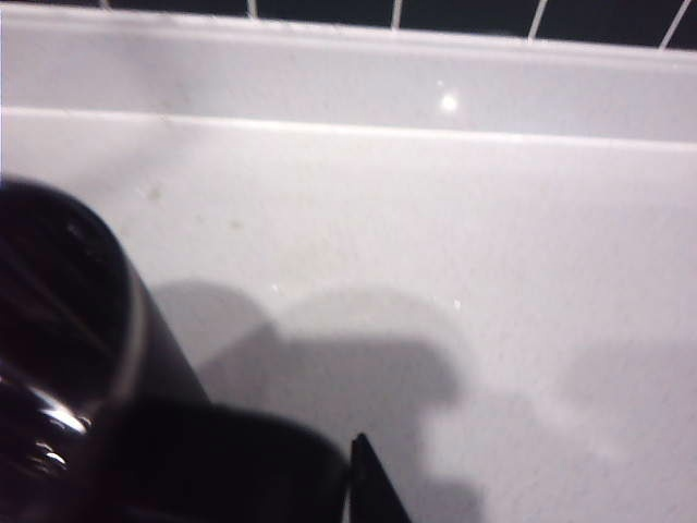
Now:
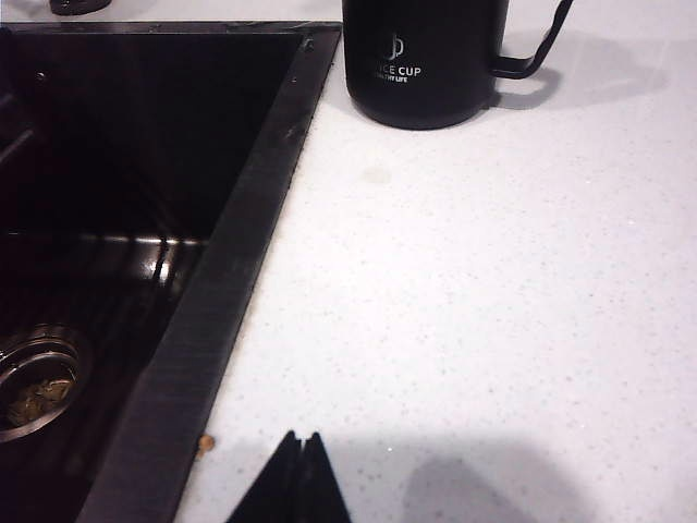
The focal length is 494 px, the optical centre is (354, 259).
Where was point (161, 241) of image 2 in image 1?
out of view
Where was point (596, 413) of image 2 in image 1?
out of view
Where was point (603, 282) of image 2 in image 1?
out of view
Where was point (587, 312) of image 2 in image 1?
out of view
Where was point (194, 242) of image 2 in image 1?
out of view
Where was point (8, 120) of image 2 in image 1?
out of view
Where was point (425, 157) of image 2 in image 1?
out of view
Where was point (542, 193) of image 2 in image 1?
out of view
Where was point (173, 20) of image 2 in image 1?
out of view
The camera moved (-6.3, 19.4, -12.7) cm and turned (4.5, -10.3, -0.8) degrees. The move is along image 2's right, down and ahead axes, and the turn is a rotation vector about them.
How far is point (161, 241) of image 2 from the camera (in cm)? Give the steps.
Match in image 1: out of view, so can't triangulate
Estimated depth ≈ 50.2 cm
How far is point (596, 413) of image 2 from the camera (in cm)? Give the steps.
Match in image 1: out of view, so can't triangulate
Estimated depth ≈ 14.8 cm
